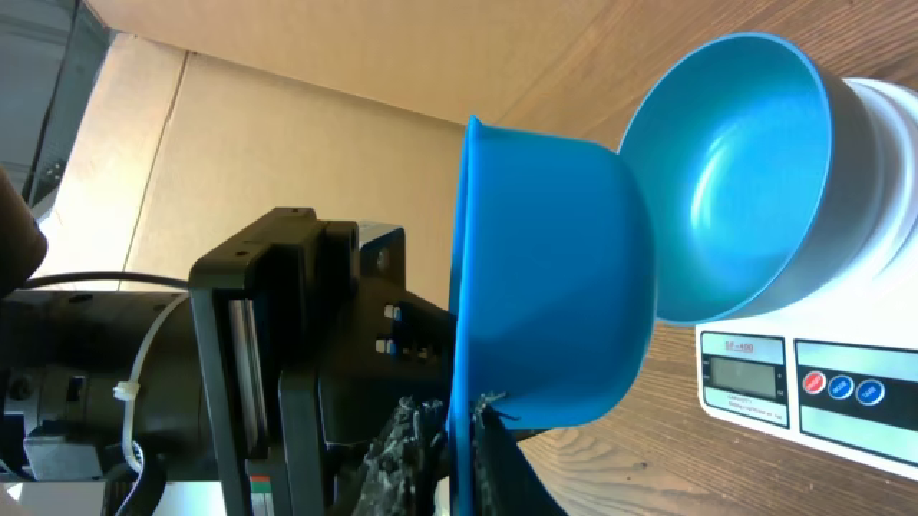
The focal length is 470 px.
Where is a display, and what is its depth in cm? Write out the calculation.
Location: (748, 377)
Opposite edges: (712, 372), (775, 382)
Span in pixels = sqrt((775 - 712)**2 + (382 - 372)**2) = 64 px
Real span ~ 4.4 cm
Depth = focal length * real span / span in pixels = 470 * 4.4 / 64 = 32.3 cm
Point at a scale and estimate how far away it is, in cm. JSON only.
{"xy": [808, 367], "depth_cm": 26.7}
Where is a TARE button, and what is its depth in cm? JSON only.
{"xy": [871, 392], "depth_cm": 23.7}
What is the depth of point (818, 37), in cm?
31.3
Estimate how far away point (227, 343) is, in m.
0.10
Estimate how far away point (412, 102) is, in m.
0.88
